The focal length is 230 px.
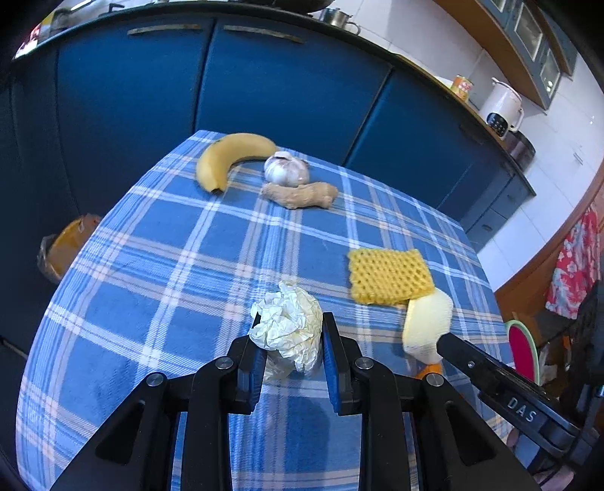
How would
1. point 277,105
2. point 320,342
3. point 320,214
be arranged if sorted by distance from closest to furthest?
point 320,342 < point 320,214 < point 277,105

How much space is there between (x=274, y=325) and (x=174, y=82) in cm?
48.7

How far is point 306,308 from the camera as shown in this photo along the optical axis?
104 mm

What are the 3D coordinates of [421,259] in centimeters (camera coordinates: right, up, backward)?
(13.1, -0.2, -22.1)

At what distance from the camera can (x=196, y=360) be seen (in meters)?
0.13

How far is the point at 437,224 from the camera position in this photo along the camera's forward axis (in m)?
0.36

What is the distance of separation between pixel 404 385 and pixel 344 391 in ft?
0.07

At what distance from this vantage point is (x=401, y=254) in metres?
0.23

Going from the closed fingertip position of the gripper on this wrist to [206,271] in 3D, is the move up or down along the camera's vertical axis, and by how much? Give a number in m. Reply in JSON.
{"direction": "up", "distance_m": 0.024}

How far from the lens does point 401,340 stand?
18.6 cm

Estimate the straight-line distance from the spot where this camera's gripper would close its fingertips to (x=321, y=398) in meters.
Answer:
0.06

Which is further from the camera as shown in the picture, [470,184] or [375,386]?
[470,184]

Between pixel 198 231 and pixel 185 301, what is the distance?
70mm

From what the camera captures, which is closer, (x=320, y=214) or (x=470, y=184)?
(x=320, y=214)

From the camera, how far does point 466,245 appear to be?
0.36 metres

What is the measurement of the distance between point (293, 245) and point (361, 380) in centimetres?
15.9

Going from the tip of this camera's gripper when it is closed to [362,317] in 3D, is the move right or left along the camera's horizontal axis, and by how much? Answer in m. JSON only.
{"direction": "right", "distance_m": 0.056}

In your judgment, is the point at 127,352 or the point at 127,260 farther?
the point at 127,260

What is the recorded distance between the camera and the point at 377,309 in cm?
20.0

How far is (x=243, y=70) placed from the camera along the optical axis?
0.33 metres

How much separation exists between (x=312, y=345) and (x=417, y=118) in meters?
0.62

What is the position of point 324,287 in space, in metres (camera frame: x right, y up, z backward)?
(0.024, -0.025, -0.198)

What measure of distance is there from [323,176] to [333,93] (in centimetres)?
25.4

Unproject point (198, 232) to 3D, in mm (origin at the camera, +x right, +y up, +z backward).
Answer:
(-87, 22, -193)

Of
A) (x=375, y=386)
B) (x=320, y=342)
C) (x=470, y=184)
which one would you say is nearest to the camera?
(x=375, y=386)

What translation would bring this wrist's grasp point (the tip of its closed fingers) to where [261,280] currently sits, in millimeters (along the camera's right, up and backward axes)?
(-28, 17, -53)

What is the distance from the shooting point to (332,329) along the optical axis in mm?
101
